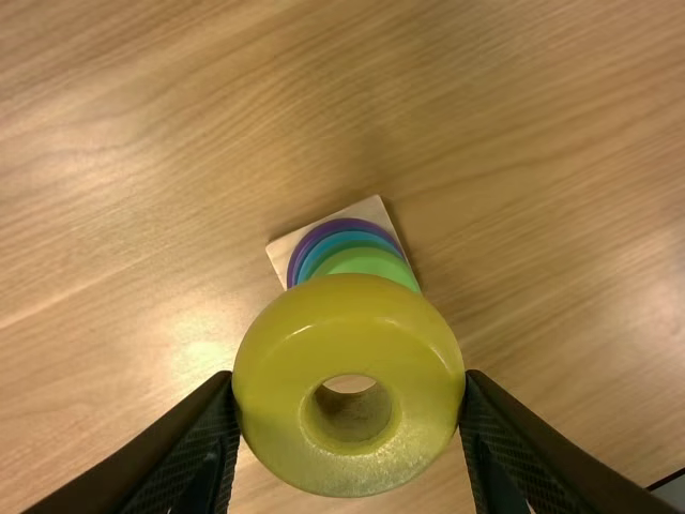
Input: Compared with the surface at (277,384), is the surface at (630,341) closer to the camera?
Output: No.
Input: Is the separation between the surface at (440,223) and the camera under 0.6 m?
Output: Yes.
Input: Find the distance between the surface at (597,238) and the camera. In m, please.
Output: 0.320 m.
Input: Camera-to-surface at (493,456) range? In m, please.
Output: 0.060 m.
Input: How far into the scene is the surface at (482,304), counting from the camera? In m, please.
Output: 0.316 m.
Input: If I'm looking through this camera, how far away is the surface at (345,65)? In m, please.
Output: 0.286 m.
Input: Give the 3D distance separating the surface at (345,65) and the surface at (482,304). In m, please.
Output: 0.199 m.
